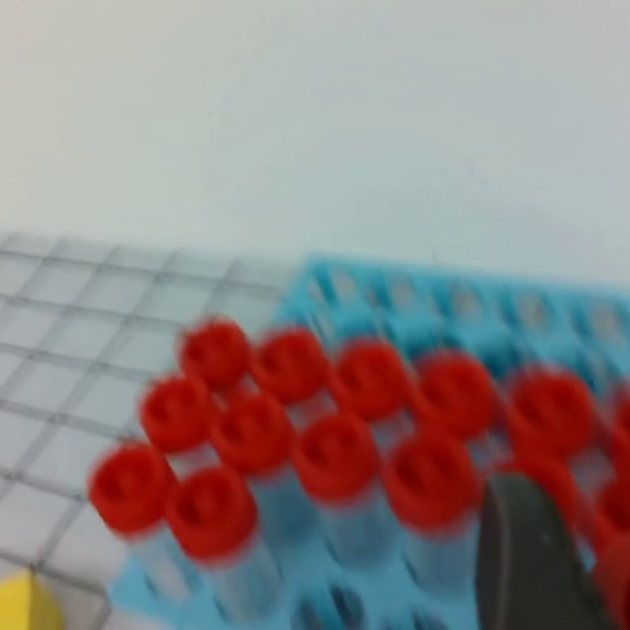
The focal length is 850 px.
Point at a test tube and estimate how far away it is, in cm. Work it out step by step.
Pixel: (133, 480)
Opposite edges: (109, 455), (197, 578)
Size in pixels = sqrt((197 - 109)^2 + (578 - 455)^2) = 151 px
True size: about 5.4 cm
Depth = focal length * true size / size in pixels = 850 * 5.4 / 151 = 30.4 cm
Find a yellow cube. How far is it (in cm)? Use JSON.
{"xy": [17, 602], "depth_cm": 36.1}
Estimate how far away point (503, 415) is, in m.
0.290
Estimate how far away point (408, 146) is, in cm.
41.6
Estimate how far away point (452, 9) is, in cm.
35.7
